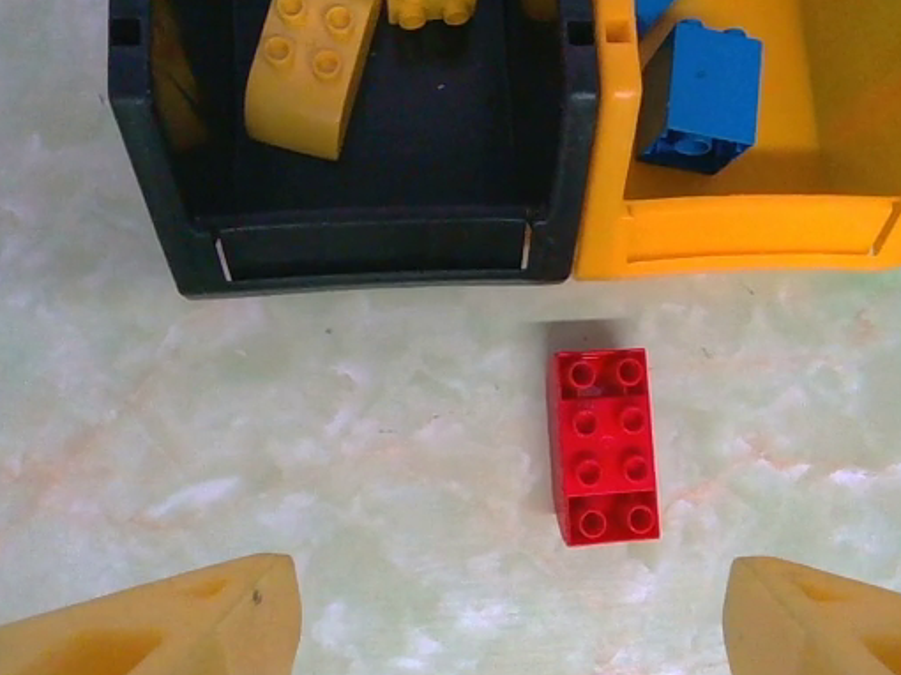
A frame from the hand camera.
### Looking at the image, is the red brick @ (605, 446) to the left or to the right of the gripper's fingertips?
right

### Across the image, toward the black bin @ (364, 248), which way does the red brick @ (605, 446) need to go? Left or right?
left

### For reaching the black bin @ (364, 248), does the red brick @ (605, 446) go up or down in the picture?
up

